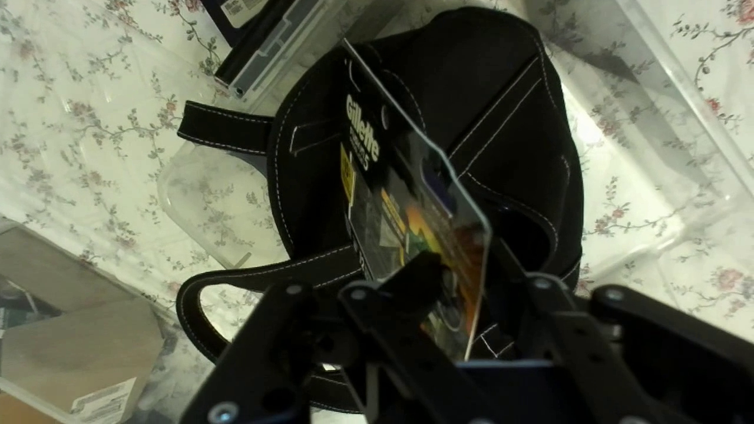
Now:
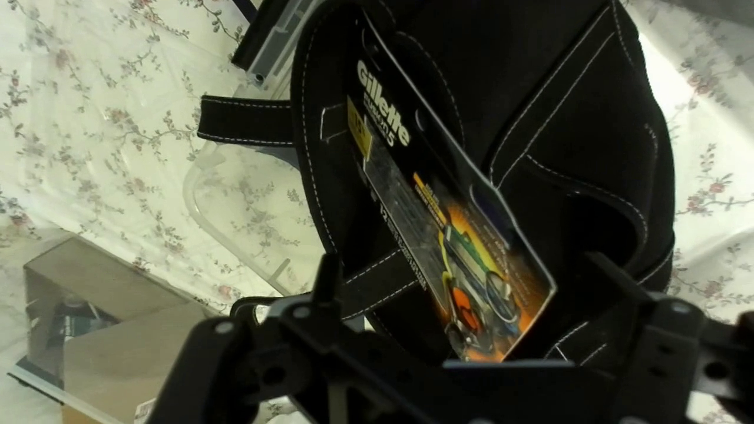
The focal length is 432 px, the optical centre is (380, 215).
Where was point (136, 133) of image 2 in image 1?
[98, 127]
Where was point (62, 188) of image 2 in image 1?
[11, 176]
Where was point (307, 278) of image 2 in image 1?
hidden
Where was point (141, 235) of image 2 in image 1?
[91, 228]
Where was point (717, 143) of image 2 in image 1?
[618, 177]
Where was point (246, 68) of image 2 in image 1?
[228, 82]
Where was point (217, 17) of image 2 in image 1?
[191, 27]
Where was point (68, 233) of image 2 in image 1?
[12, 222]
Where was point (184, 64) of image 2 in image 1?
[154, 66]
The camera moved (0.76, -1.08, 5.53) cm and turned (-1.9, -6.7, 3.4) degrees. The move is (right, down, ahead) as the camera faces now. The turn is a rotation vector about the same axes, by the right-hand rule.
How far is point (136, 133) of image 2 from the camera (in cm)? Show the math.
In image 1: (98, 127)
Lens distortion: small
Corrected for the turn = (98, 127) rotated by (1.9, 6.7, -3.4) degrees = (159, 133)
Parallax in x = 159 - 136 = 23 px
Pixels from centre = 159 - 380 = -221 px
Depth = (focal length * move right - pixels from centre * move ahead) / parallax = (432 * 0.76 - (-221) * 5.53) / 23 = (328.32 - (-1222.13)) / 23 = 1550.45 / 23 = 67.4 cm
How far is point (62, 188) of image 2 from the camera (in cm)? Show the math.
In image 1: (11, 176)
Lens distortion: small
Corrected for the turn = (11, 176) rotated by (1.9, 6.7, -3.4) degrees = (88, 184)
Parallax in x = 88 - 62 = 26 px
Pixels from centre = 88 - 380 = -292 px
Depth = (focal length * move right - pixels from centre * move ahead) / parallax = (432 * 0.76 - (-292) * 5.53) / 26 = (328.32 - (-1614.76)) / 26 = 1943.08 / 26 = 74.7 cm
